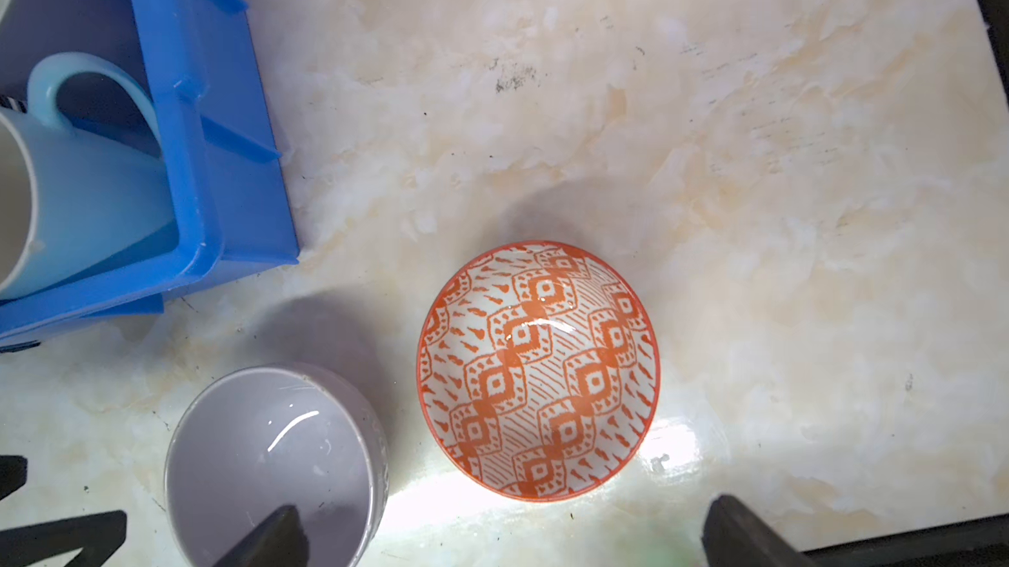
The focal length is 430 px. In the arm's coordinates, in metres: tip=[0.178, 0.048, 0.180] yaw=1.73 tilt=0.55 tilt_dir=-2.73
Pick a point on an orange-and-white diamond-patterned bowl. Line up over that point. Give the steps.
Orange-and-white diamond-patterned bowl: at (537, 369)
Spot straight below the gripper: (544, 386)
Error right in the picture ≈ -0.005 m
Error up in the picture ≈ 0.009 m
Picture right, in the arm's axes = (cos(yaw), sin(yaw)) = (cos(1.73), sin(1.73)) = (-0.159, 0.987)
Picture up, in the arm's axes = (-sin(yaw), cos(yaw)) = (-0.987, -0.159)
Move = error right * picture right + error up * picture up = -0.005 * (-0.159, 0.987) + 0.009 * (-0.987, -0.159) = (-0.008, -0.006) m
Target = tip + move = (0.178, 0.048) + (-0.008, -0.006) = (0.170, 0.042) m
Distance to move = sqrt((-0.008)^2 + (-0.006)^2) = 0.010 m
Lined up to begin with (within 0.02 m)? 0.010 < 0.02, so yes
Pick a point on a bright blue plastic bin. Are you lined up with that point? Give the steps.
Bright blue plastic bin: at (199, 108)
Spot straight below the gripper: (544, 386)
Error right in the picture ≈ -0.162 m
Error up in the picture ≈ 0.134 m
Picture right, in the arm's axes = (cos(yaw), sin(yaw)) = (cos(1.73), sin(1.73)) = (-0.159, 0.987)
Picture up, in the arm's axes = (-sin(yaw), cos(yaw)) = (-0.987, -0.159)
Move = error right * picture right + error up * picture up = -0.162 * (-0.159, 0.987) + 0.134 * (-0.987, -0.159) = (-0.107, -0.181) m
Target = tip + move = (0.178, 0.048) + (-0.107, -0.181) = (0.071, -0.133) m
Distance to move = sqrt((-0.107)^2 + (-0.181)^2) = 0.210 m
Lined up (within 0.02 m)? 0.210 >= 0.02, so no
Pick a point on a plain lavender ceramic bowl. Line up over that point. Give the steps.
Plain lavender ceramic bowl: at (266, 444)
Spot straight below the gripper: (544, 386)
Error right in the picture ≈ -0.182 m
Error up in the picture ≈ -0.040 m
Picture right, in the arm's axes = (cos(yaw), sin(yaw)) = (cos(1.73), sin(1.73)) = (-0.159, 0.987)
Picture up, in the arm's axes = (-sin(yaw), cos(yaw)) = (-0.987, -0.159)
Move = error right * picture right + error up * picture up = -0.182 * (-0.159, 0.987) + (-0.040) * (-0.987, -0.159) = (0.068, -0.173) m
Target = tip + move = (0.178, 0.048) + (0.068, -0.173) = (0.246, -0.125) m
Distance to move = sqrt(0.068^2 + (-0.173)^2) = 0.186 m
Lined up to begin with (within 0.02 m)? 0.186 >= 0.02, so no
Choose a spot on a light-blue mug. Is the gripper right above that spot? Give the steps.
Light-blue mug: at (98, 203)
Spot straight below the gripper: (544, 386)
Error right in the picture ≈ -0.206 m
Error up in the picture ≈ 0.090 m
Picture right, in the arm's axes = (cos(yaw), sin(yaw)) = (cos(1.73), sin(1.73)) = (-0.159, 0.987)
Picture up, in the arm's axes = (-sin(yaw), cos(yaw)) = (-0.987, -0.159)
Move = error right * picture right + error up * picture up = -0.206 * (-0.159, 0.987) + 0.090 * (-0.987, -0.159) = (-0.056, -0.218) m
Target = tip + move = (0.178, 0.048) + (-0.056, -0.218) = (0.122, -0.170) m
Distance to move = sqrt((-0.056)^2 + (-0.218)^2) = 0.225 m
Lined up (within 0.02 m)? 0.225 >= 0.02, so no
